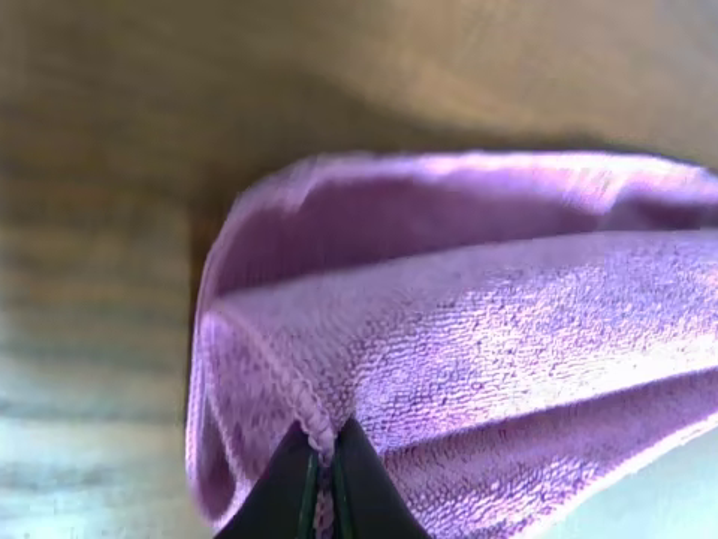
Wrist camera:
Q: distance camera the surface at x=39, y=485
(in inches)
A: About 4.7 in.
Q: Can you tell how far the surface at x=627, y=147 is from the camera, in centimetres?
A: I'd estimate 23.4 cm.
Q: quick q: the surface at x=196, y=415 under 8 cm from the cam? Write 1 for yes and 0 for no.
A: 0
